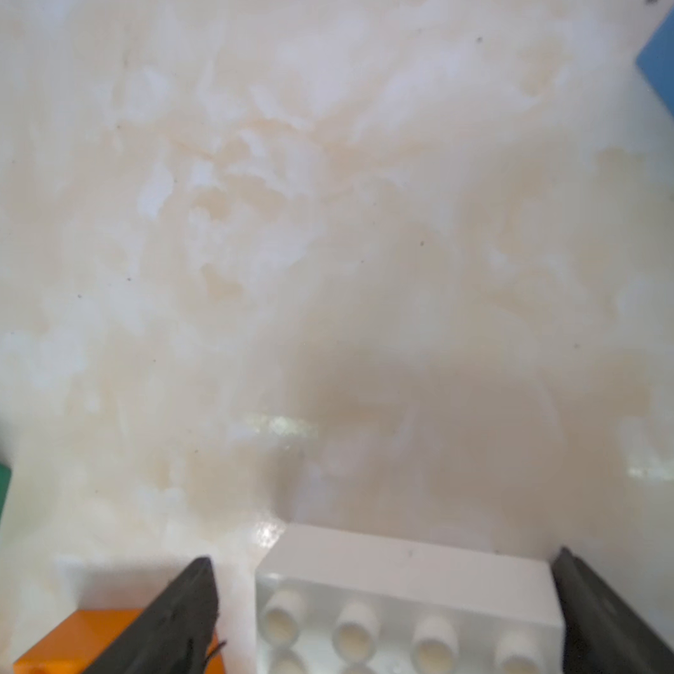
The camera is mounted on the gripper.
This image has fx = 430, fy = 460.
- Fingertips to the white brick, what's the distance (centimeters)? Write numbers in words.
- one centimetre
